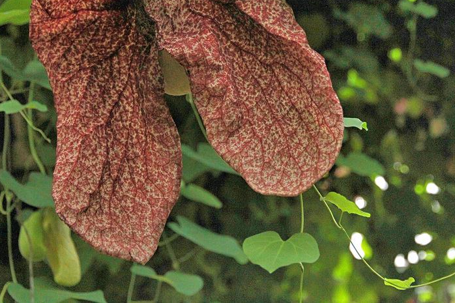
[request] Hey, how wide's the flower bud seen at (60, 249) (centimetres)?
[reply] 2.4
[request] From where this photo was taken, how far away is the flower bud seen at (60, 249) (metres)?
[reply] 0.681
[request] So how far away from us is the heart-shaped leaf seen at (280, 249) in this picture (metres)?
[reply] 0.534
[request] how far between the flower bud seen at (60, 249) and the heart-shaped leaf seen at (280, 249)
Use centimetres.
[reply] 22.8
